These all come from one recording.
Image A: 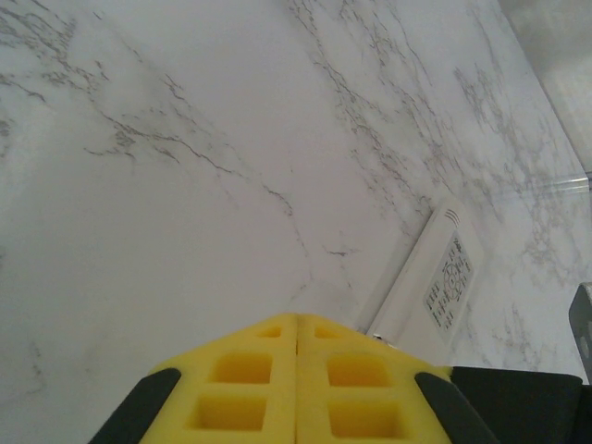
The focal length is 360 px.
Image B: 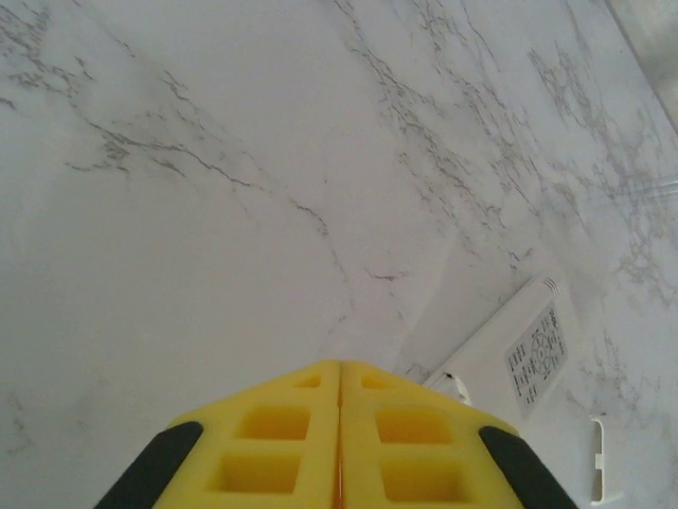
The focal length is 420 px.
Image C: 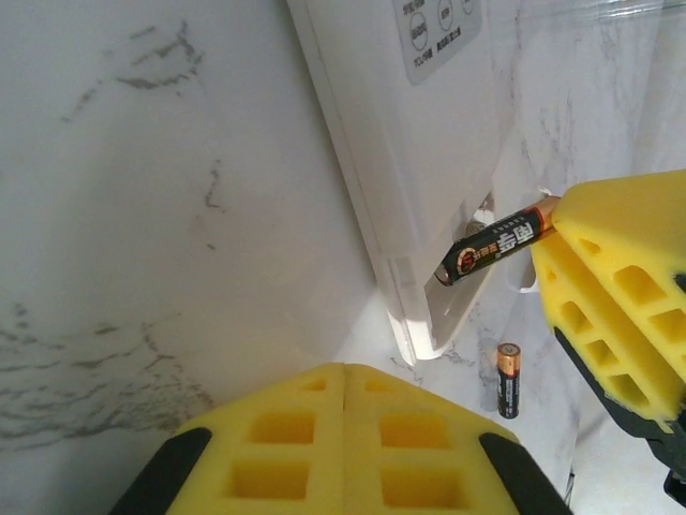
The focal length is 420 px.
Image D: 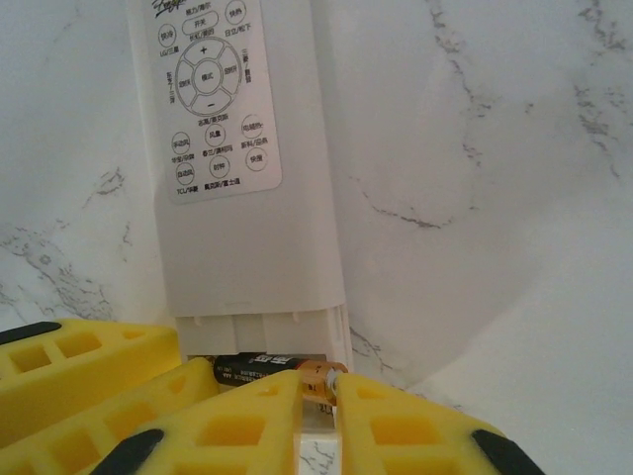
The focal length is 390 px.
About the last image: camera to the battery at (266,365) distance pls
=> Estimated at 10.6 centimetres.
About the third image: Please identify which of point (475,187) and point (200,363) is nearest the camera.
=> That would be point (200,363).
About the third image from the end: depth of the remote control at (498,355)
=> I'd say 18.4 centimetres.
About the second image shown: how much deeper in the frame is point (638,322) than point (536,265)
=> Point (638,322) sits 11.9 centimetres further back.
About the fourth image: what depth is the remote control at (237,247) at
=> It's 10.5 centimetres away.
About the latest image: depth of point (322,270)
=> 10.0 centimetres.
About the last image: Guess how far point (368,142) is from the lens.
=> Somewhere near 11.0 centimetres.
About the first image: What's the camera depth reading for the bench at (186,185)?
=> The camera is 12.5 centimetres from the bench at (186,185).
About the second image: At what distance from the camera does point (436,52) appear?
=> Looks like 21.0 centimetres.
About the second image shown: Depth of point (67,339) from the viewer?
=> I'd say 9.7 centimetres.
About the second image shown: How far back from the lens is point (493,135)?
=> 23.8 centimetres, roughly.
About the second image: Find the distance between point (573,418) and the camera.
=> It's 26.8 centimetres away.
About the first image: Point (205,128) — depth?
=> 13.2 centimetres, roughly.
